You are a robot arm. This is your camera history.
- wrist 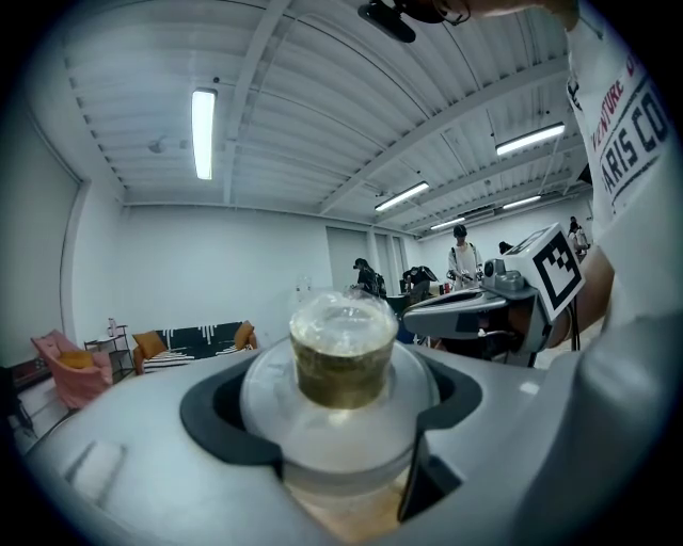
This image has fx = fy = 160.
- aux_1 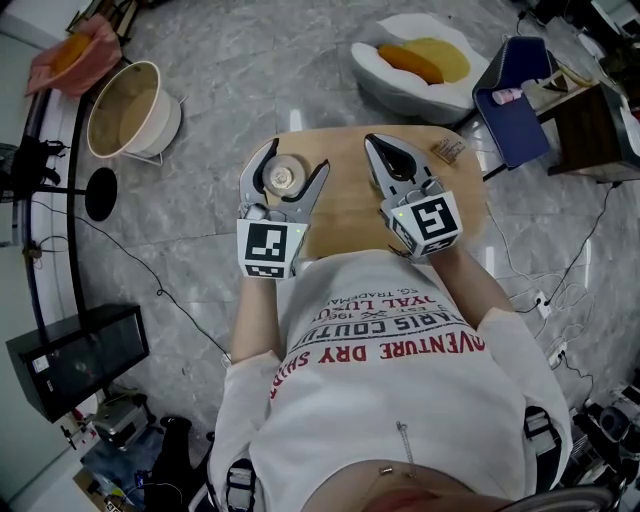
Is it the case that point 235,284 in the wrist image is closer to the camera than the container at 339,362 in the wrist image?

no

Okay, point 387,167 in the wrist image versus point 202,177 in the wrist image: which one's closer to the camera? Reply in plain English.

Point 202,177 in the wrist image is in front.

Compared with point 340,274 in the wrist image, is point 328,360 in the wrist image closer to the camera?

yes

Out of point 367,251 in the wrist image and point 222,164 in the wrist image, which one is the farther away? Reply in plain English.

That would be point 367,251 in the wrist image.

